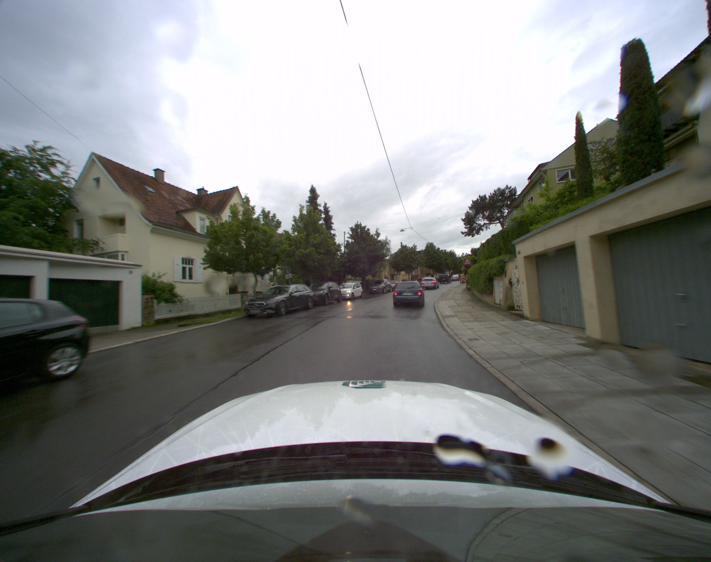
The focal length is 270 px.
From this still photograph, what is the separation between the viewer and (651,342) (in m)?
4.61

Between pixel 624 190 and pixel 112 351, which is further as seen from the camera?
pixel 112 351

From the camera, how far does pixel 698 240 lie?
12.5 feet

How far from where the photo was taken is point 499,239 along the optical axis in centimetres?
1266

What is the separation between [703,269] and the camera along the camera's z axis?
3.78 metres

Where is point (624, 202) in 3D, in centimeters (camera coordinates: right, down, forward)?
(455, -130, 458)

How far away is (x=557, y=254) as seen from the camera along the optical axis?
7.14m

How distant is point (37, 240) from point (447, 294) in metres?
25.4

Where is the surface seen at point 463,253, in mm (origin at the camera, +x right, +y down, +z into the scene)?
(10675, -2710, 27680)

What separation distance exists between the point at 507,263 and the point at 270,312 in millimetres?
10276

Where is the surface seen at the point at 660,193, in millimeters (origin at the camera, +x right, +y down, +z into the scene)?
(4462, -1269, 3959)

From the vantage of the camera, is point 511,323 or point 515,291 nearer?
point 511,323

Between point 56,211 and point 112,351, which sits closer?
point 112,351

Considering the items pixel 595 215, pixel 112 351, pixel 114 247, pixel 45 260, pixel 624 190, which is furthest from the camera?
pixel 114 247

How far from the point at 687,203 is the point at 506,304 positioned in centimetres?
711

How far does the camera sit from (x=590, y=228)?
540 centimetres

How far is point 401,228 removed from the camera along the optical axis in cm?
3116

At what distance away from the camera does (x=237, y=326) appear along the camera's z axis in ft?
32.1

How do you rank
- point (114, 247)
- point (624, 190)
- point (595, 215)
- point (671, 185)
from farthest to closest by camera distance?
point (114, 247) → point (595, 215) → point (624, 190) → point (671, 185)

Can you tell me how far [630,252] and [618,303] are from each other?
1008 mm

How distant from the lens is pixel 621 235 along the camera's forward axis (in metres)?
5.09

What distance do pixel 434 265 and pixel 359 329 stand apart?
224 ft

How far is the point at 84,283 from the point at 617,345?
17.1m
